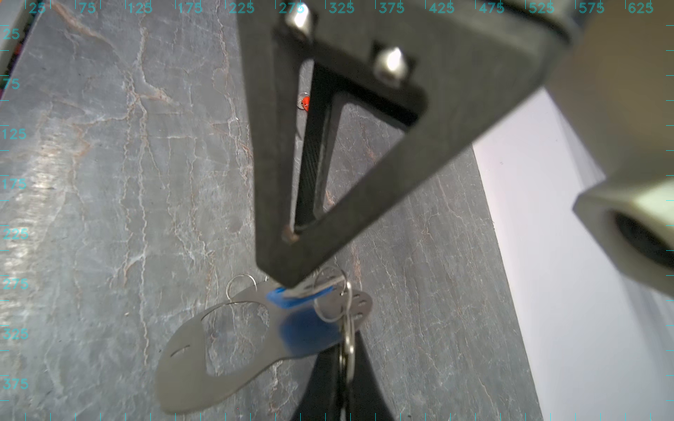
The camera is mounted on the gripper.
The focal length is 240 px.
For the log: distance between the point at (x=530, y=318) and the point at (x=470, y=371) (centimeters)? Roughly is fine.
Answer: 24 centimeters
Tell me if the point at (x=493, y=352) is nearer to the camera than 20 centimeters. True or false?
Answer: False
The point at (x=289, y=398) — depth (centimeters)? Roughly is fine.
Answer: 21 centimeters
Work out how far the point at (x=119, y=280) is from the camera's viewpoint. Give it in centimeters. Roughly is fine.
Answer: 17 centimeters
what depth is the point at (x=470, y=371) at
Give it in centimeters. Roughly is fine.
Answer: 35 centimeters
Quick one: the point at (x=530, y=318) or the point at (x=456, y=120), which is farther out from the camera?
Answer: The point at (x=530, y=318)
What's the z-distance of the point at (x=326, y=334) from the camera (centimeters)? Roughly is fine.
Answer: 9 centimeters
